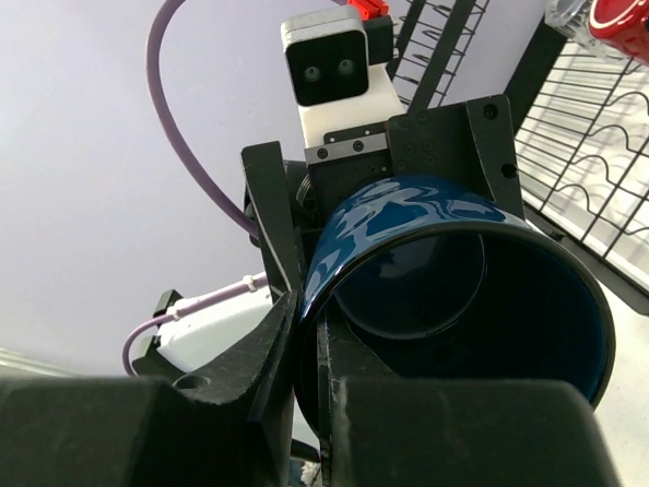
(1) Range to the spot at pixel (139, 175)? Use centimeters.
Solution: 72.3 centimeters
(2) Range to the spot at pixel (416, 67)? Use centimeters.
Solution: 58.6 centimeters
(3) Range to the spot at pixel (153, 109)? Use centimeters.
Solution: 68.4 centimeters
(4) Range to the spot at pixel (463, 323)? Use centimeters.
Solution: 19.4 centimeters
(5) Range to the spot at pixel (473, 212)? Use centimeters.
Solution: 11.9 centimeters
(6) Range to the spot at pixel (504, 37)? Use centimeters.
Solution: 60.9 centimeters
